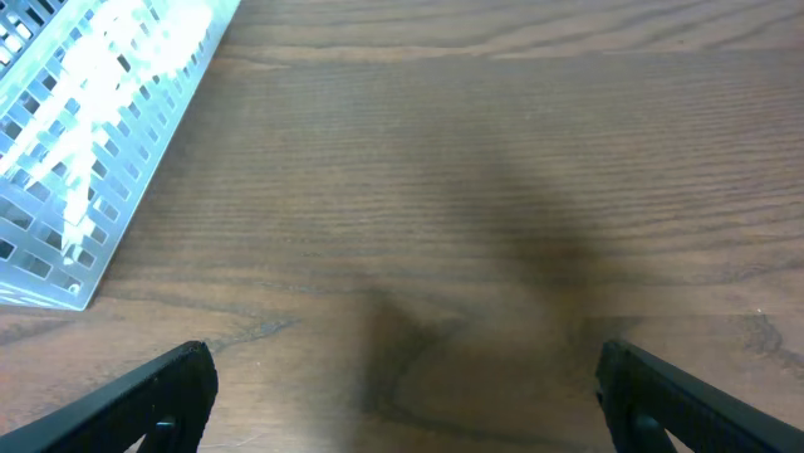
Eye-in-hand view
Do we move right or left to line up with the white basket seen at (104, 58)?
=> Relative to the end effector, the white basket seen at (104, 58) falls on the left.
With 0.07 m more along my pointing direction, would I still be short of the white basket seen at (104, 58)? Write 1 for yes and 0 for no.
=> 1
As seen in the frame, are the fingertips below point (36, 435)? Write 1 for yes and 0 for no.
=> 0.
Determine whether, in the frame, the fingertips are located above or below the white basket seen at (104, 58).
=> The fingertips appear below the white basket seen at (104, 58) in the frame.
